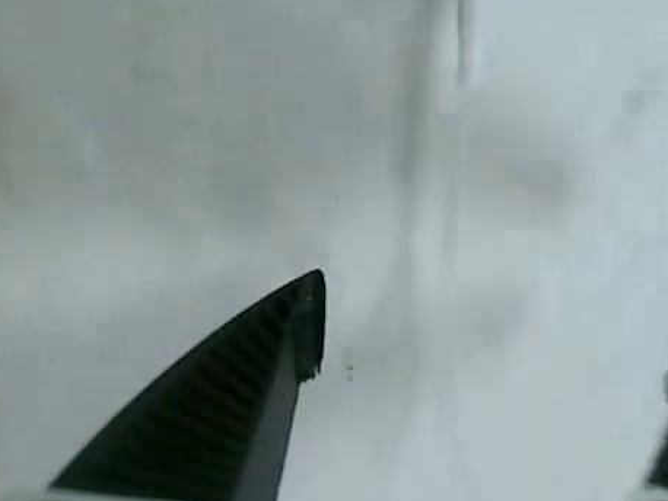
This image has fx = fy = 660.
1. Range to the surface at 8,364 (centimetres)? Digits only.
16.6
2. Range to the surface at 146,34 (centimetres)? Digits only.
14.3
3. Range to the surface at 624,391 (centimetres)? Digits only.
17.3
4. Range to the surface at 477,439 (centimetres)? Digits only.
17.8
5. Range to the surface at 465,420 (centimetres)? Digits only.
17.6
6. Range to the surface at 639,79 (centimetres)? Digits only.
14.8
